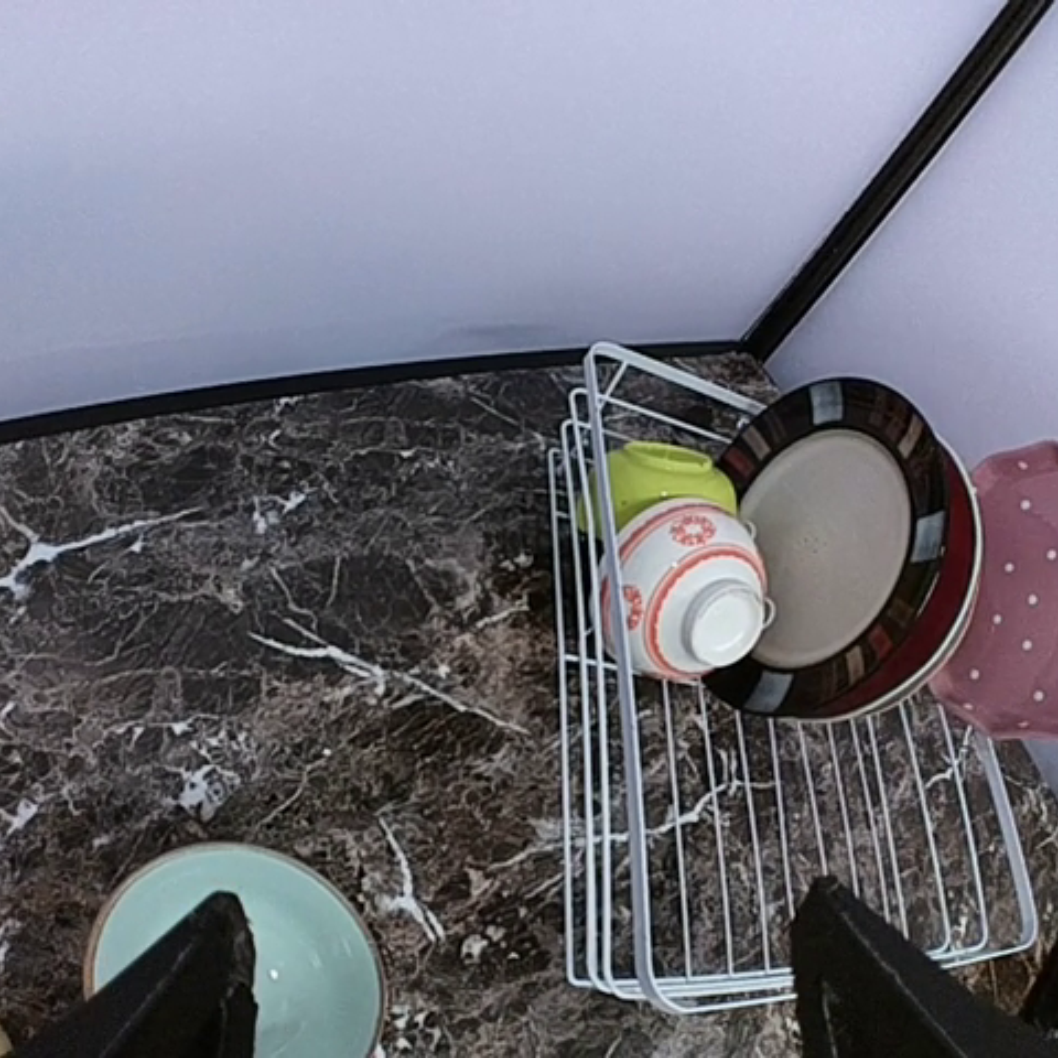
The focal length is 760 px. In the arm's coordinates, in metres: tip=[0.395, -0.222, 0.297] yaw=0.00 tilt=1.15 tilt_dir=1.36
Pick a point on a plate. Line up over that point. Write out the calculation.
Plate: at (838, 472)
Going straight down, the gripper lands at: (280, 1005)
Error right in the image ≈ 0.279 m
Error up in the image ≈ 0.297 m
Image right, in the arm's axes = (cos(yaw), sin(yaw)) = (cos(0.00), sin(0.00)) = (1.000, 0.000)
Image up, in the arm's axes = (-sin(yaw), cos(yaw)) = (0.000, 1.000)
Move = error right * image right + error up * image up = 0.279 * (1.000, 0.000) + 0.297 * (0.000, 1.000) = (0.279, 0.297) m
New position = tip + move = (0.395, -0.222) + (0.279, 0.297) = (0.674, 0.075) m
Distance to move = sqrt(0.279^2 + 0.297^2) = 0.407 m
Lined up before the move (within 0.02 m)? 0.407 >= 0.02, so no
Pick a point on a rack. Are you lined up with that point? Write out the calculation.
Rack: at (706, 814)
Going straight down, the gripper lands at: (280, 1005)
Error right in the image ≈ 0.257 m
Error up in the image ≈ 0.131 m
Image right, in the arm's axes = (cos(yaw), sin(yaw)) = (cos(0.00), sin(0.00)) = (1.000, 0.000)
Image up, in the arm's axes = (-sin(yaw), cos(yaw)) = (0.000, 1.000)
Move = error right * image right + error up * image up = 0.257 * (1.000, 0.000) + 0.131 * (0.000, 1.000) = (0.257, 0.131) m
New position = tip + move = (0.395, -0.222) + (0.257, 0.131) = (0.652, -0.091) m
Distance to move = sqrt(0.257^2 + 0.131^2) = 0.288 m
Lined up (within 0.02 m)? 0.288 >= 0.02, so no
